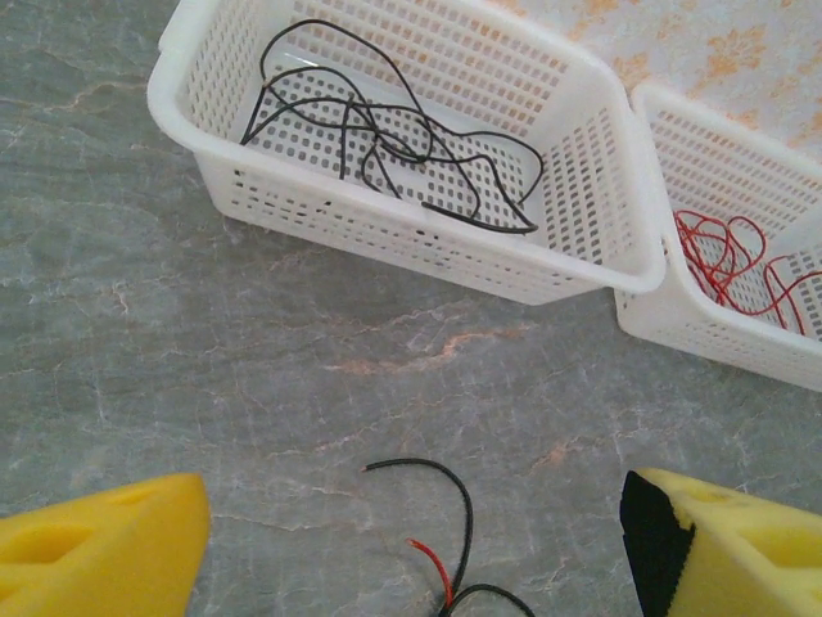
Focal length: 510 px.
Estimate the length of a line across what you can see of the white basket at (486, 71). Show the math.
Physical span ≈ 34.6 cm
Edges: (162, 53), (647, 195)
Span in pixels = √((647 − 162)² + (195 − 53)²) = 505 px
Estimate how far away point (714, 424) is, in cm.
45.8
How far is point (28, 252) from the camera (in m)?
0.30
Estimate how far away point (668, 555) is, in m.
0.08
